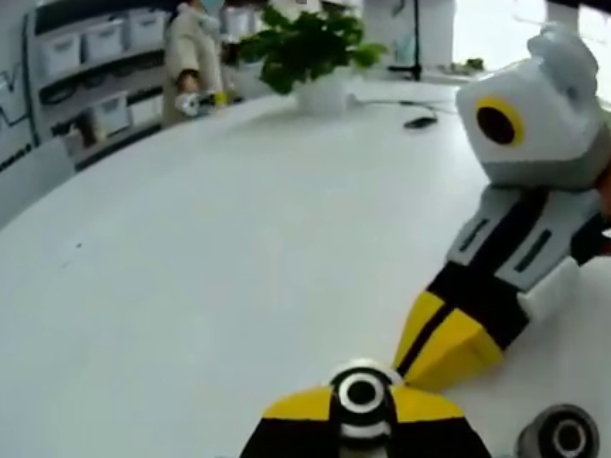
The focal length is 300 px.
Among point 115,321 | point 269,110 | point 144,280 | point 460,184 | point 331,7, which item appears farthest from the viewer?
point 331,7

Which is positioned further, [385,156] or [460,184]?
[385,156]

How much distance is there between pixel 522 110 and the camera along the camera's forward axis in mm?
99

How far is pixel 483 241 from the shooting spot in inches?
5.43

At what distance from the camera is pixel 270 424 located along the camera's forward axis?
0.078 metres

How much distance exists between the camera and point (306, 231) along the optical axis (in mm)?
266

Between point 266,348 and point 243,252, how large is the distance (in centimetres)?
10.2

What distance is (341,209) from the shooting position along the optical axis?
291mm

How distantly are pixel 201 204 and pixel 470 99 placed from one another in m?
0.306

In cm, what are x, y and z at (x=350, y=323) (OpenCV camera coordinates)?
(2.6, 5.6, 17.2)

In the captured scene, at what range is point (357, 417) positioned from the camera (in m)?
0.102

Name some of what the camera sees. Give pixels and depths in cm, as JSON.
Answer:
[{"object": "potted plant", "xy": [311, 53], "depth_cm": 62.5}, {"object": "small metal wheel", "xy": [365, 392], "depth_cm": 11.1}]

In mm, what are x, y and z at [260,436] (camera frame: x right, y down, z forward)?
(-16, 60, 73)

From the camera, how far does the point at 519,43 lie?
10.361ft

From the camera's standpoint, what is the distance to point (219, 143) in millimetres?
607

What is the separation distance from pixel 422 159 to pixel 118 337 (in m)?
0.412

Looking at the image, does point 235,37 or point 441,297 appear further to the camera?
point 235,37

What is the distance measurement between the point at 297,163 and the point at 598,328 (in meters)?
0.399
